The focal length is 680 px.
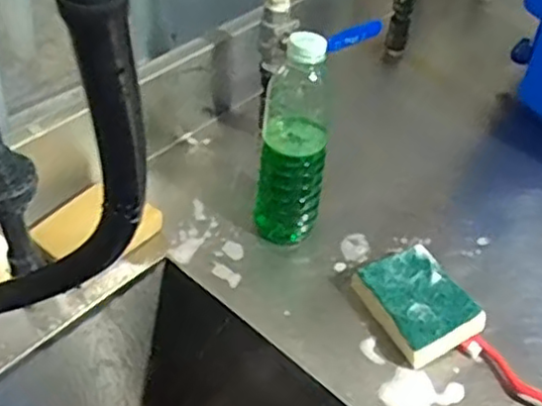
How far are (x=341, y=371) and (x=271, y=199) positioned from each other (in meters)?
0.173

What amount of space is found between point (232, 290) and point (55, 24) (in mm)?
345

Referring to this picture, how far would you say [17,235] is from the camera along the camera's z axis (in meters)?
0.564

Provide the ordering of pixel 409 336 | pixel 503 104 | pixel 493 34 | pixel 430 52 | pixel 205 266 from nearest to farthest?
1. pixel 409 336
2. pixel 205 266
3. pixel 503 104
4. pixel 493 34
5. pixel 430 52

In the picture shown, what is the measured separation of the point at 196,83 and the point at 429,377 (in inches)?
15.34

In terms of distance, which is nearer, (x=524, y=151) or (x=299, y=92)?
(x=299, y=92)

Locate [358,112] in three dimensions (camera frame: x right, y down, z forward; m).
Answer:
(0.108, -0.113, 0.842)

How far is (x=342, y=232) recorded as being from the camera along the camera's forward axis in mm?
701

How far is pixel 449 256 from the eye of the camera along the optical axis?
0.673 metres

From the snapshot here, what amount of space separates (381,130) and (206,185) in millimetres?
236

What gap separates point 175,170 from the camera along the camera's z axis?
75.5 centimetres

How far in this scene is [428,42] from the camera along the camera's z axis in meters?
1.116

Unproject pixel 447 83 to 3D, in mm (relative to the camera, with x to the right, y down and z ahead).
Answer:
(224, -152, 858)

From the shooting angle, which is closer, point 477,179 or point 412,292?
point 412,292

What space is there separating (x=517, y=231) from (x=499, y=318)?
0.398ft

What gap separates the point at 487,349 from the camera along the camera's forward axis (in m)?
0.594

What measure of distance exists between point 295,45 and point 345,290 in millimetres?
230

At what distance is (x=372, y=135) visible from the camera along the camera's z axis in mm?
837

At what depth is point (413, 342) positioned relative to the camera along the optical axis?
0.574 metres

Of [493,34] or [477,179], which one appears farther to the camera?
[493,34]

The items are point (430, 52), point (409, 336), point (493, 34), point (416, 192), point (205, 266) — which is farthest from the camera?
point (430, 52)

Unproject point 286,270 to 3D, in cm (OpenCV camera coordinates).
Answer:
(1.5, 6.6, 65.8)

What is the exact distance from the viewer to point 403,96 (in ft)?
2.747
